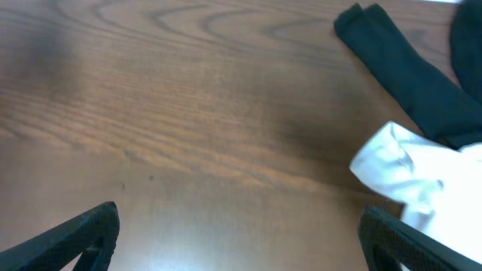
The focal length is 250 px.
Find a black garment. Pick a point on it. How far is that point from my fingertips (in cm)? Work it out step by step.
Where the fingertips would meet: at (238, 224), depth ≈ 9.5 cm
Black garment: at (444, 111), depth ≈ 30.9 cm
Forward = object depth - fingertip depth = 30.9 - 9.5 = 21.4 cm
Right of the fingertips ≈ 26.3 cm
Down from the fingertips ≈ -6.4 cm
Straight-line distance = √(forward² + right² + down²) = √(21.4² + 26.3² + (-6.4)²) = 34.5 cm
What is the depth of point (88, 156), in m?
0.34
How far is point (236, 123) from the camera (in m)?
0.34
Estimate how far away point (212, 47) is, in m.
0.39
